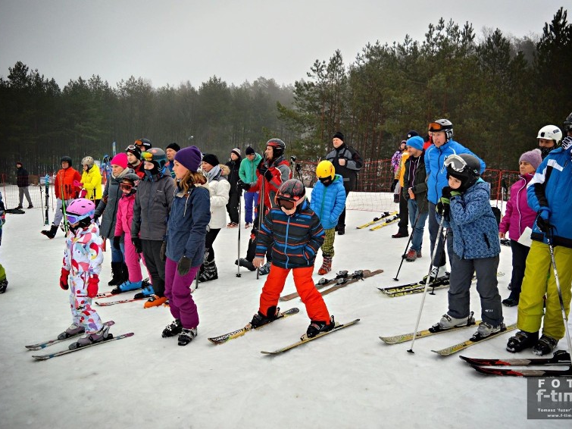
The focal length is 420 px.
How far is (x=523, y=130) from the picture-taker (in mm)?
19854

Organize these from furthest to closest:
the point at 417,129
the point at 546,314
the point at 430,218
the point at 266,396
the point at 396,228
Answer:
the point at 417,129 → the point at 396,228 → the point at 430,218 → the point at 546,314 → the point at 266,396

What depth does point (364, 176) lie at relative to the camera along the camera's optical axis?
25587 mm

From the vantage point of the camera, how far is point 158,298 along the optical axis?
5977 mm

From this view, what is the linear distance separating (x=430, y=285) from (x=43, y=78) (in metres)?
44.0

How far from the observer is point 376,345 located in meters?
4.21

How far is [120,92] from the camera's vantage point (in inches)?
2228

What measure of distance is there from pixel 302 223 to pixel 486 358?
2174 millimetres

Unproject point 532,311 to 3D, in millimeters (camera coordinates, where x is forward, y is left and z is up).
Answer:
(3880, -2303, -901)

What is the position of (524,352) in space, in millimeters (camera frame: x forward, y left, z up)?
(3906, -2240, -1297)

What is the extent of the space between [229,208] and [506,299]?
8332 millimetres

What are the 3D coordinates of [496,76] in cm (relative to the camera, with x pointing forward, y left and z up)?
(2731, -1382, 907)

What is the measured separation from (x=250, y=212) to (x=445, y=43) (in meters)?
19.5

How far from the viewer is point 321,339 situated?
14.6ft

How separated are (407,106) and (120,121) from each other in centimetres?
4030

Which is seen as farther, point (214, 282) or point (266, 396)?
point (214, 282)

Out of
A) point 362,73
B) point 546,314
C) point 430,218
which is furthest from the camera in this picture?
point 362,73

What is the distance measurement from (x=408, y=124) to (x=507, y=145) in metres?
5.32

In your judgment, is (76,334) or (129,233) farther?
(129,233)

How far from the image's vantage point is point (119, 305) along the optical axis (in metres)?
5.97

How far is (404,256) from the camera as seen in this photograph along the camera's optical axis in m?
6.84

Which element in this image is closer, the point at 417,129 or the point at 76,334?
the point at 76,334

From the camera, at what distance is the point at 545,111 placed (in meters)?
18.3
